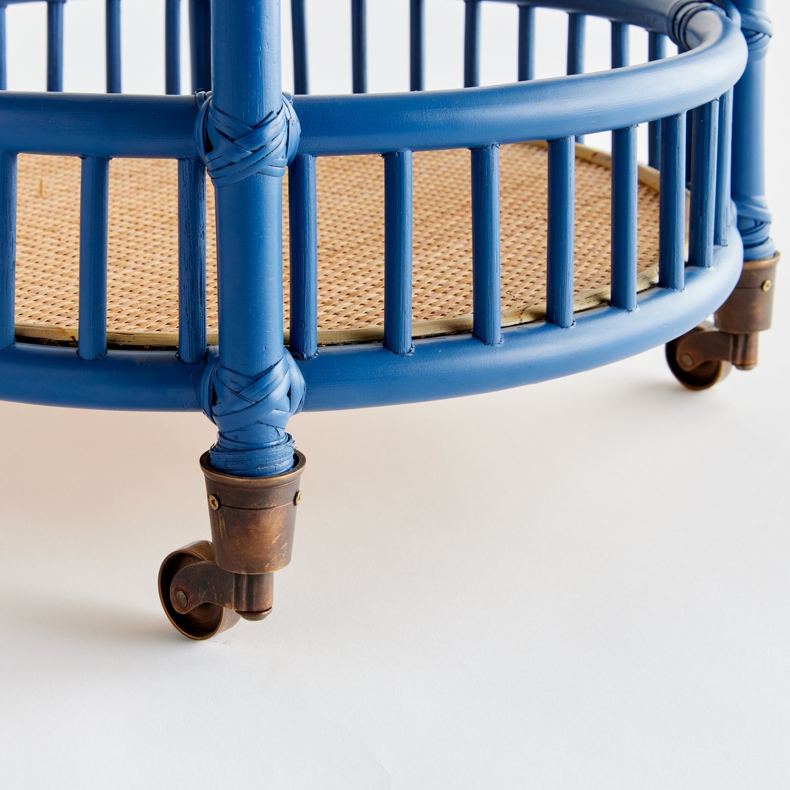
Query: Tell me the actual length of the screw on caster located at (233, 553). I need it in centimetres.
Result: about 8 cm
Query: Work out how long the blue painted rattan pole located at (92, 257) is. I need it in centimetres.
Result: about 8 cm
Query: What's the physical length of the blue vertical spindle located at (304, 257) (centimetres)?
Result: about 8 cm
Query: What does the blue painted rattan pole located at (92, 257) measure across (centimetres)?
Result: about 1 cm
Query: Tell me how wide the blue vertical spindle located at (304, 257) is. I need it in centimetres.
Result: about 1 cm
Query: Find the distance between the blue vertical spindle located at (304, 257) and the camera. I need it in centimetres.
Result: about 71 cm
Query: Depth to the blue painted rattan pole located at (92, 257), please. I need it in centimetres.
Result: about 71 cm
